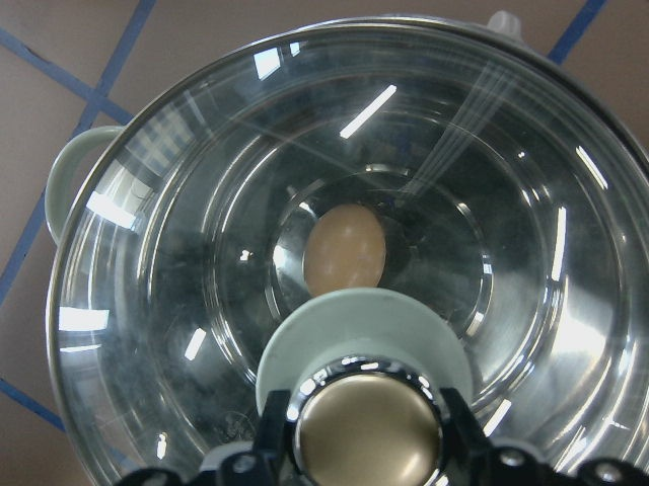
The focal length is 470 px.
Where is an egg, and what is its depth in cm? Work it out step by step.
Pixel: (346, 243)
Endpoints: (304, 254), (384, 240)
Span in pixels = √((384 - 304)² + (254 - 240)²) = 81 px
Physical span ≈ 4.6 cm
Distance from the camera = focal length · physical span / span in pixels = 470 · 4.6 / 81 = 26.7 cm
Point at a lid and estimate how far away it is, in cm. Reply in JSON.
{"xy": [503, 186], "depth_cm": 24.9}
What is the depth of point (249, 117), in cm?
20.6
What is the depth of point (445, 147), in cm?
24.6
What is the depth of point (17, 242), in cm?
34.7
